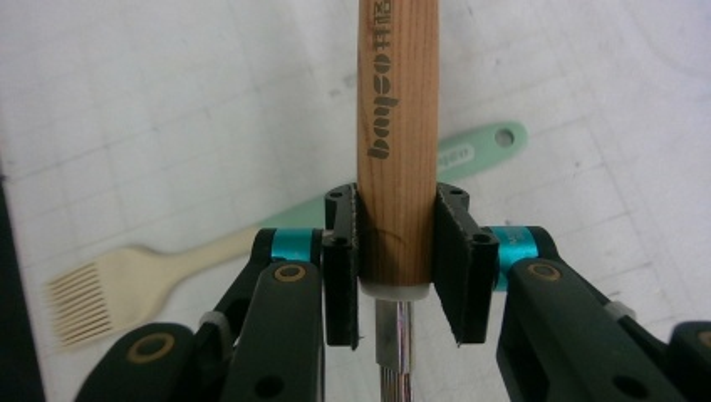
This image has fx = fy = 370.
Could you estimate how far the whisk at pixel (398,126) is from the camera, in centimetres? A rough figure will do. about 9 cm
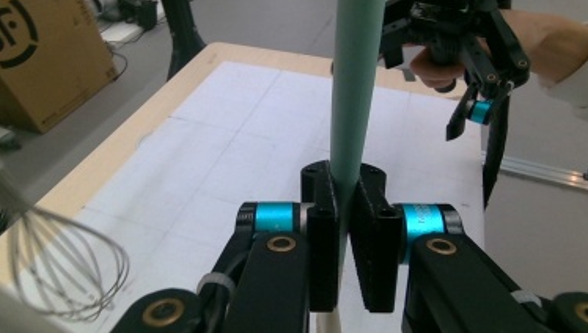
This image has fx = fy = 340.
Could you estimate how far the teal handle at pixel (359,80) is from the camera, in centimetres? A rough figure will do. about 8 cm
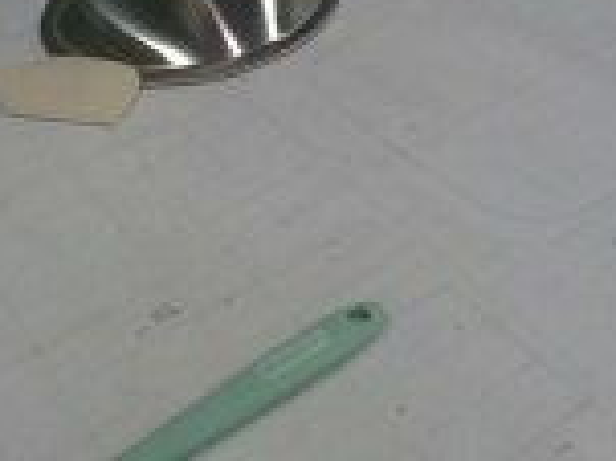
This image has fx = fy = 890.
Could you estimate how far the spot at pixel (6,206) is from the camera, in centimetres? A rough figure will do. about 33 cm
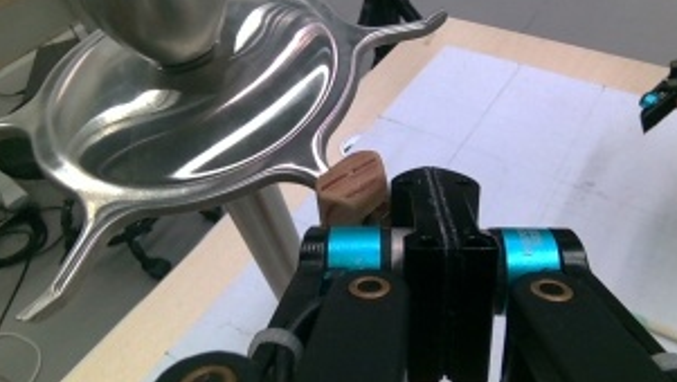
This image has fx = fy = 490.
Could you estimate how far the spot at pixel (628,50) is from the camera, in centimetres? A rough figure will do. about 161 cm
